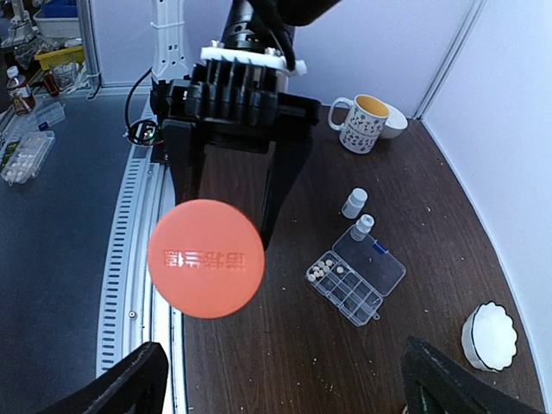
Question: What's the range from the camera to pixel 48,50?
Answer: 62.9 centimetres

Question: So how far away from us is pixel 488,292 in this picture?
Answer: 50.9 centimetres

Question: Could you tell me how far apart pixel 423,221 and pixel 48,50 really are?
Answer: 117.2 centimetres

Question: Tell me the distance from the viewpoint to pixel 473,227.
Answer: 62.0 centimetres

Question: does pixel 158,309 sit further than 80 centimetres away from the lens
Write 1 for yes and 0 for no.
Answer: 0

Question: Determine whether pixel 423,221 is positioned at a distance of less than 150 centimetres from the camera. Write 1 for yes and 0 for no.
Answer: 1

